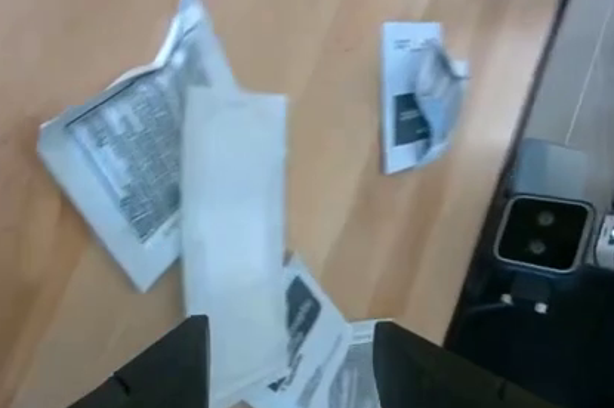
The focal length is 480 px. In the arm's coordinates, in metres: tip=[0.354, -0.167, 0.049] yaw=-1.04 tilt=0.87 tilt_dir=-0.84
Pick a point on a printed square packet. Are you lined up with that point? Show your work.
Printed square packet: pixel (120, 163)
Going straight down, the gripper lands at: (196, 310)
Offset right in the picture ≈ -0.022 m
Offset up in the picture ≈ 0.040 m
Picture right, in the arm's axes = (cos(yaw), sin(yaw)) = (cos(-1.04), sin(-1.04)) = (0.506, -0.862)
Picture up, in the arm's axes = (-sin(yaw), cos(yaw)) = (0.862, 0.506)
Move = offset right × picture right + offset up × picture up = -0.022 × (0.506, -0.862) + 0.040 × (0.862, 0.506) = (0.023, 0.039) m
Target = tip + move = (0.354, -0.167) + (0.023, 0.039) = (0.377, -0.128) m
Distance to move = √(0.023² + 0.039²) = 0.045 m
Lined up (within 0.02 m)? 0.045 ≥ 0.02, so no
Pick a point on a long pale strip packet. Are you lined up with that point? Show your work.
Long pale strip packet: pixel (231, 229)
Going straight down, the gripper lands at: (196, 310)
Offset right in the picture ≈ 0.013 m
Offset up in the picture ≈ 0.020 m
Picture right, in the arm's axes = (cos(yaw), sin(yaw)) = (cos(-1.04), sin(-1.04)) = (0.506, -0.862)
Picture up, in the arm's axes = (-sin(yaw), cos(yaw)) = (0.862, 0.506)
Move = offset right × picture right + offset up × picture up = 0.013 × (0.506, -0.862) + 0.020 × (0.862, 0.506) = (0.024, -0.001) m
Target = tip + move = (0.354, -0.167) + (0.024, -0.001) = (0.378, -0.168) m
Distance to move = √(0.024² + (-0.001)²) = 0.024 m
Lined up (within 0.02 m)? 0.024 ≥ 0.02, so no
